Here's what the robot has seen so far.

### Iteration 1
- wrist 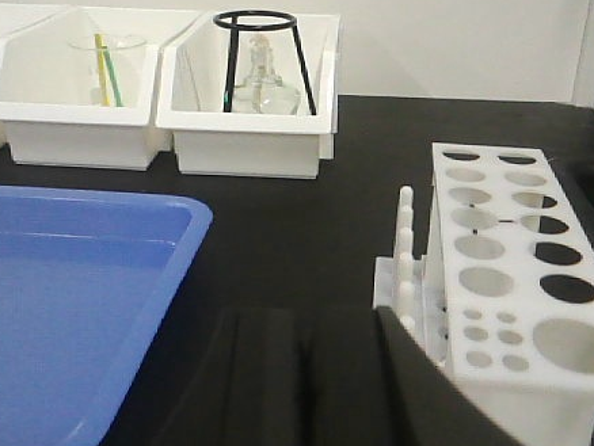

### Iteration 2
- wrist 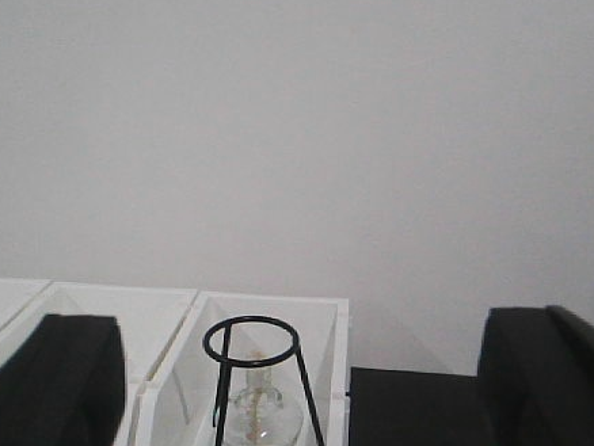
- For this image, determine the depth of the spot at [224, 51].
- 68.1 cm
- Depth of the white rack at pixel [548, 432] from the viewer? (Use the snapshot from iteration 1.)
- 28.4 cm
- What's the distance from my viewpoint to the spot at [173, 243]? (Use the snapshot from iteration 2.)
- 75.6 cm
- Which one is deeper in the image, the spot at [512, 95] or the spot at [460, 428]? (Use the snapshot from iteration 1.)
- the spot at [512, 95]
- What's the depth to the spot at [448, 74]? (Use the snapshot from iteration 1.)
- 82.6 cm
